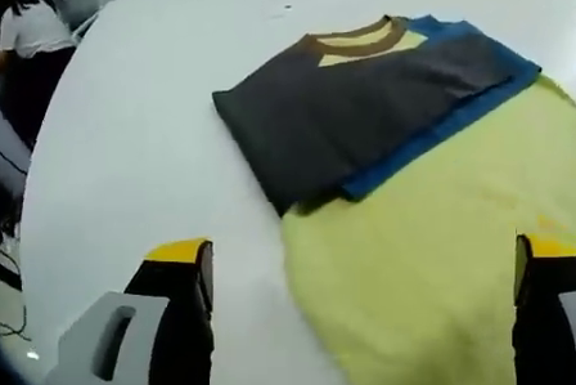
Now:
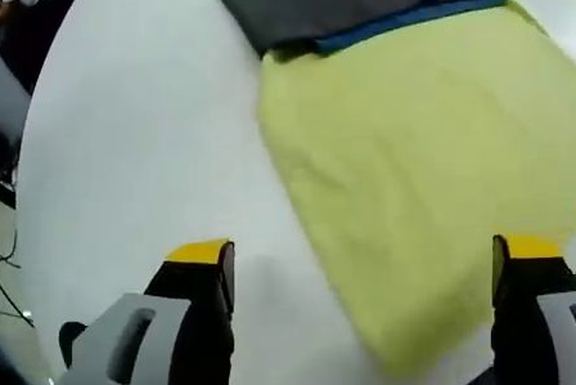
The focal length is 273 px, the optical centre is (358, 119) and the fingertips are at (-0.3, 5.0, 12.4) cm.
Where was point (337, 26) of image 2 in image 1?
[367, 157]
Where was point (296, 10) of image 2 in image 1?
[314, 139]
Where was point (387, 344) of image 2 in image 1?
out of view
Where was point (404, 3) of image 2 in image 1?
[436, 107]
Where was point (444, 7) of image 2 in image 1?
[478, 102]
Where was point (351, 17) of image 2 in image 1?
[381, 140]
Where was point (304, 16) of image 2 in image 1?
[325, 146]
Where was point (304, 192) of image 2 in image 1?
[355, 371]
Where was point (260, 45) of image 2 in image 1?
[277, 198]
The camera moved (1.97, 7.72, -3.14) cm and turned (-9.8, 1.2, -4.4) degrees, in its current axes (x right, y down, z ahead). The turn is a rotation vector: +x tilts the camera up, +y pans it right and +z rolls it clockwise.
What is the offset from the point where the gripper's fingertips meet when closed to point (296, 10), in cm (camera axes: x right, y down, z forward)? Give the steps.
Match in image 1: (314, 139)
Lens distortion: too large to triangulate
Estimated depth ≈ 24.4 cm
Right of the camera ≈ -6.0 cm
Down from the camera ≈ -10.4 cm
Offset = (right, down, depth) − fingertips = (-6.0, -10.4, 24.4) − (-0.3, 5.0, 12.4) = (-5.7, -15.4, 12.0) cm
Between the fingers? no
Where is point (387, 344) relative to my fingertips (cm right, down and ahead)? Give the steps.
Match in image 1: out of view, so can't triangulate
Estimated depth ≈ 11.5 cm
Right of the camera ≈ 1.6 cm
Down from the camera ≈ 12.7 cm
Offset = (right, down, depth) − fingertips = (1.6, 12.7, 11.5) − (-0.3, 5.0, 12.4) = (1.9, 7.7, -0.9) cm
Between the fingers? no
